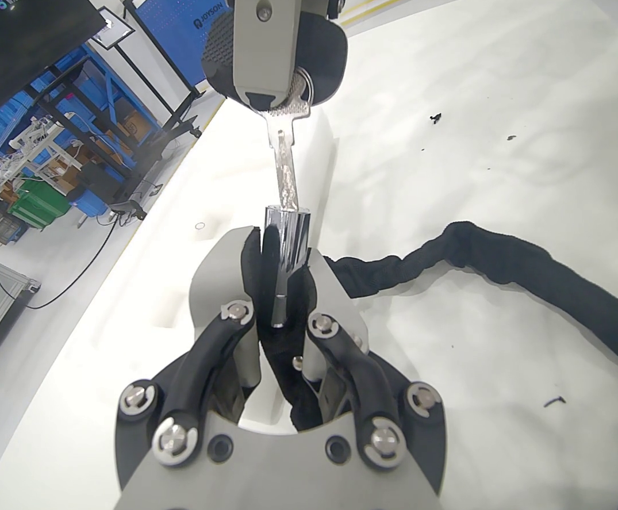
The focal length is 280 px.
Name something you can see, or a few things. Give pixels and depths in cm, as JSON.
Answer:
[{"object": "chrome lock cylinder", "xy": [287, 227], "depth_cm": 11.3}, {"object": "key", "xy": [287, 169], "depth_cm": 11.1}]

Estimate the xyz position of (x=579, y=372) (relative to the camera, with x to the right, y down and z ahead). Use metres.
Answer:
(0.132, 0.057, 0.135)

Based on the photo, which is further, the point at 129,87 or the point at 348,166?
the point at 129,87

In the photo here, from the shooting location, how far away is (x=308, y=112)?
0.11 metres

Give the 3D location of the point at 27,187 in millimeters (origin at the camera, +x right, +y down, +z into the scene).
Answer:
(-3427, -828, 2899)

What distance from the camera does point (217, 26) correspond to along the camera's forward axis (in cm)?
10.7

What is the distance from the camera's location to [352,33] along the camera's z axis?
2.19m

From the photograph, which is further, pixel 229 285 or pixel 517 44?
pixel 517 44

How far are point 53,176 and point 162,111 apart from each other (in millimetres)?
1320

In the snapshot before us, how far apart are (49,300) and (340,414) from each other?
9.245 feet

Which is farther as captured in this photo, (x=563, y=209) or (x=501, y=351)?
(x=563, y=209)

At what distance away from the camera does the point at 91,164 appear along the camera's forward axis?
1.89m

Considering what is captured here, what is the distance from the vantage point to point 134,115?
2579 mm

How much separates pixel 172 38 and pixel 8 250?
12.880 feet

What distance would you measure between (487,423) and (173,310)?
0.24 metres

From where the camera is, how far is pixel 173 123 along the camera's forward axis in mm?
2866

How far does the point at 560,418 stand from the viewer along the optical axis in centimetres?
12.8

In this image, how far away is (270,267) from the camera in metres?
0.12
